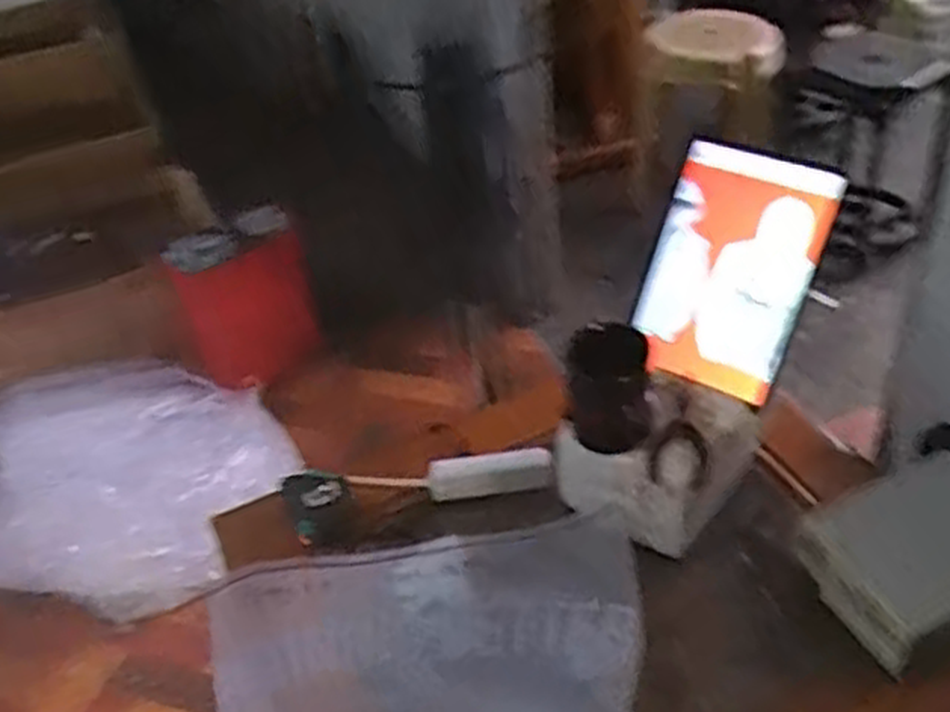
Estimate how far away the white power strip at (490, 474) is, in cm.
101.8
